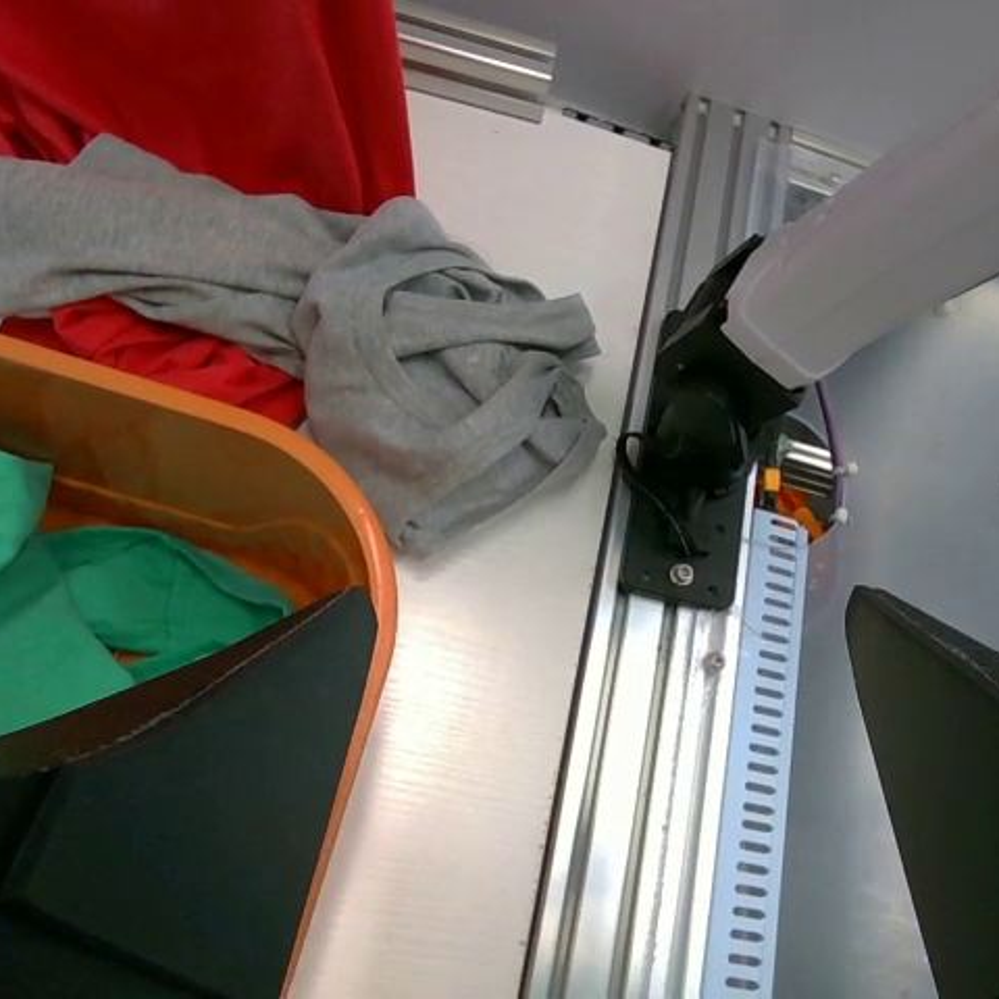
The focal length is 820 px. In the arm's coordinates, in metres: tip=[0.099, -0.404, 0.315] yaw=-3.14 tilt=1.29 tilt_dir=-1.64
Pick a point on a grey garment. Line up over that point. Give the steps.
Grey garment: at (448, 404)
Spot straight below the gripper: (475, 763)
Offset right in the image: about -0.031 m
Offset up in the image: about 0.175 m
Image right, in the arm's axes = (cos(yaw), sin(yaw)) = (cos(-3.14), sin(-3.14)) = (-1.000, -0.002)
Image up, in the arm's axes = (-sin(yaw), cos(yaw)) = (0.002, -1.000)
Move = offset right * image right + offset up * image up = -0.031 * (-1.000, -0.002) + 0.175 * (0.002, -1.000) = (0.031, -0.175) m
Goal = tip + move = (0.099, -0.404) + (0.031, -0.175) = (0.130, -0.579) m
Length of the move = sqrt(0.031^2 + (-0.175)^2) = 0.178 m
Lined up before moving (within 0.02 m)? 0.178 >= 0.02, so no
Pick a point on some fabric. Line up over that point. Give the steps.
Fabric: at (40, 604)
Spot straight below the gripper: (475, 763)
Offset right in the image: about -0.186 m
Offset up in the image: about 0.049 m
Image right, in the arm's axes = (cos(yaw), sin(yaw)) = (cos(-3.14), sin(-3.14)) = (-1.000, -0.002)
Image up, in the arm's axes = (-sin(yaw), cos(yaw)) = (0.002, -1.000)
Move = offset right * image right + offset up * image up = -0.186 * (-1.000, -0.002) + 0.049 * (0.002, -1.000) = (0.186, -0.049) m
Goal = tip + move = (0.099, -0.404) + (0.186, -0.049) = (0.285, -0.453) m
Length of the move = sqrt(0.186^2 + (-0.049)^2) = 0.192 m
Lined up before moving (within 0.02 m)? 0.192 >= 0.02, so no
